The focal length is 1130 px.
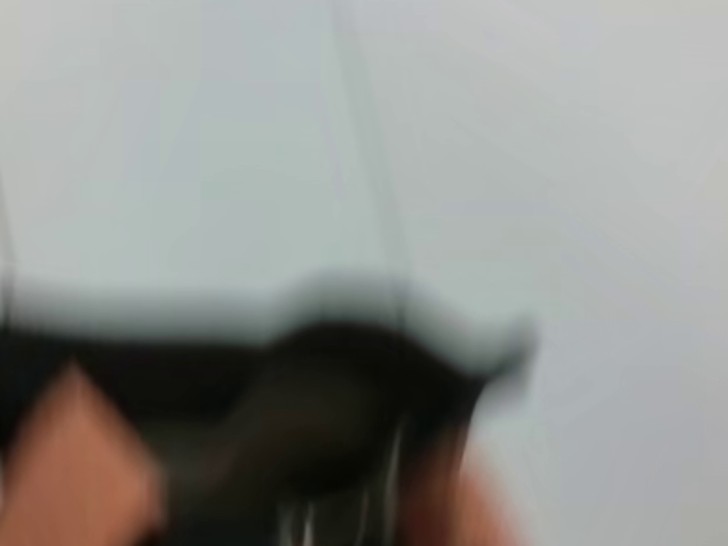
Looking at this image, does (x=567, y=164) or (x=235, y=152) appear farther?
(x=235, y=152)

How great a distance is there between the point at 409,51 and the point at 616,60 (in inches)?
4.50

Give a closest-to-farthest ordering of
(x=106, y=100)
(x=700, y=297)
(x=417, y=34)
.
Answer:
(x=700, y=297) < (x=417, y=34) < (x=106, y=100)

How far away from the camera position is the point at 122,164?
0.708 m

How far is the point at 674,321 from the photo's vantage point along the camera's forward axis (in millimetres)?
455

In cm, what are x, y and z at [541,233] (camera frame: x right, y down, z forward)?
(7.8, -1.7, 50.5)

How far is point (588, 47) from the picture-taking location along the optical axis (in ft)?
1.656

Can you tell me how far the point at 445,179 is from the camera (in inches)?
21.46

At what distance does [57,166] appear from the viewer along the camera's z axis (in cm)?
74.6

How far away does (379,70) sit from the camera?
0.581 metres

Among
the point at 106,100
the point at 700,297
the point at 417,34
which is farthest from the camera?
the point at 106,100

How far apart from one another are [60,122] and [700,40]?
435mm

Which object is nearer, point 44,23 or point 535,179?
point 535,179

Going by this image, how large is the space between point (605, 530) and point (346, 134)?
24.6cm

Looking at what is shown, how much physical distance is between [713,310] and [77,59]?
0.465 meters

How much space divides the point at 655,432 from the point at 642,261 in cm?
7.0

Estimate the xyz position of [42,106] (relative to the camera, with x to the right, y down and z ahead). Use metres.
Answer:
(-0.216, -0.112, 0.762)

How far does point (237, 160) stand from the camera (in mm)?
644

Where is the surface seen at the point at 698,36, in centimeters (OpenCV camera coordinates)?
(13.7, -9.7, 47.4)

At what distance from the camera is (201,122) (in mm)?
666

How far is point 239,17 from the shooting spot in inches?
25.79

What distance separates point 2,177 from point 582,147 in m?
0.443
